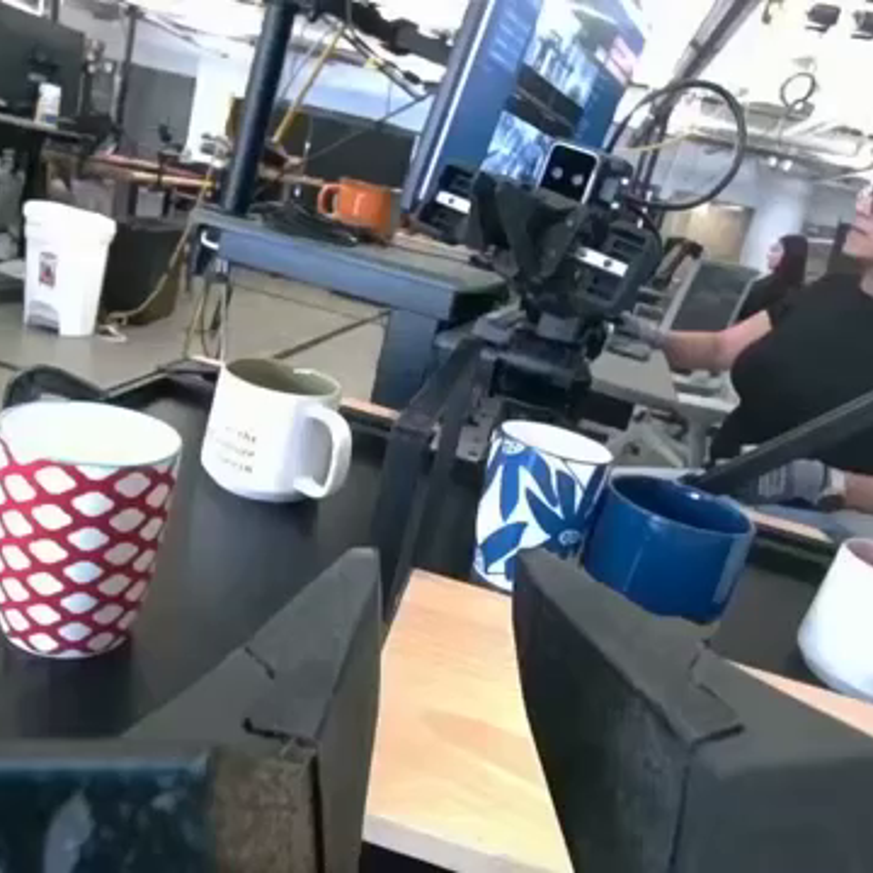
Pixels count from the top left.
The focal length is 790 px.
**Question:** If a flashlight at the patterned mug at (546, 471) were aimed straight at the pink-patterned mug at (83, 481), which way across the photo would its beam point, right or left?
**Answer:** left

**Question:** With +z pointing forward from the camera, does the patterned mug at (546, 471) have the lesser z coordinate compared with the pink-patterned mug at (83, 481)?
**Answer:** no

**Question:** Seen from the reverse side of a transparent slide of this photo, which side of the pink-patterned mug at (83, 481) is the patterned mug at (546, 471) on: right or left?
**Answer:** left

